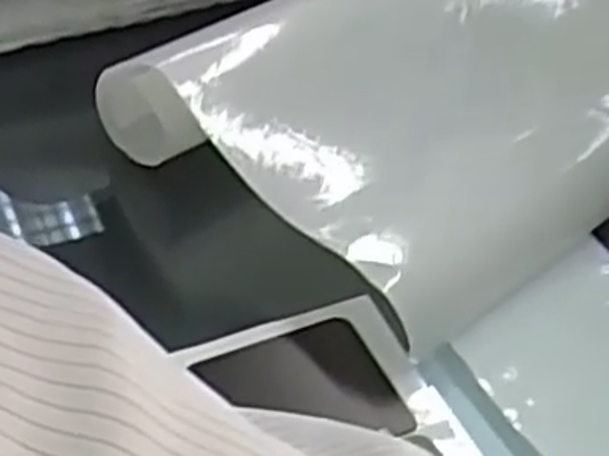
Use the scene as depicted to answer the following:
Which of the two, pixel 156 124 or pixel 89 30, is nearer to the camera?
pixel 156 124

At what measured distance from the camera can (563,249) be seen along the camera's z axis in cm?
34.1

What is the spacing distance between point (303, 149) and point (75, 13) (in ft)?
0.501

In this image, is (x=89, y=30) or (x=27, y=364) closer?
(x=27, y=364)

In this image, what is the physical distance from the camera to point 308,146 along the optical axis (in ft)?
1.128

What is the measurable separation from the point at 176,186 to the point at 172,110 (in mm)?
33

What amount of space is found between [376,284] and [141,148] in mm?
122

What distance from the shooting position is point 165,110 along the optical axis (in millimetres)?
360

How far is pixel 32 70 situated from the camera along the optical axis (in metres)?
0.451

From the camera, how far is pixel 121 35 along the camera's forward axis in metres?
0.457

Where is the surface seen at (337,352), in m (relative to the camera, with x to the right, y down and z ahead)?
(0.010, 0.039, 0.314)

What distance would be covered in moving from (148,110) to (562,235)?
0.505 feet

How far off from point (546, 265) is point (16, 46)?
248 millimetres

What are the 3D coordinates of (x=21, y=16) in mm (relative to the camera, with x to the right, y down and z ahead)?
(-120, -90, 434)

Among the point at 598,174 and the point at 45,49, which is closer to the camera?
the point at 598,174

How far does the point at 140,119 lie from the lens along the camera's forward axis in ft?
1.210

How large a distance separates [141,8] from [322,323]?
19.9 cm

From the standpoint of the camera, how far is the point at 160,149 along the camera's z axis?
36.5 cm

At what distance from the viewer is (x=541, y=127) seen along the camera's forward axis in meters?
0.367

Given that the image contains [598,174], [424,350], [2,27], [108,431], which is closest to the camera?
[108,431]

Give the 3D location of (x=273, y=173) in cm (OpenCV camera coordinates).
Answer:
(-1.1, -1.9, 35.1)

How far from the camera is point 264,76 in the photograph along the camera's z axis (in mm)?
337

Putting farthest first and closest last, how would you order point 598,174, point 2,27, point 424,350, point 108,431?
point 2,27
point 598,174
point 424,350
point 108,431
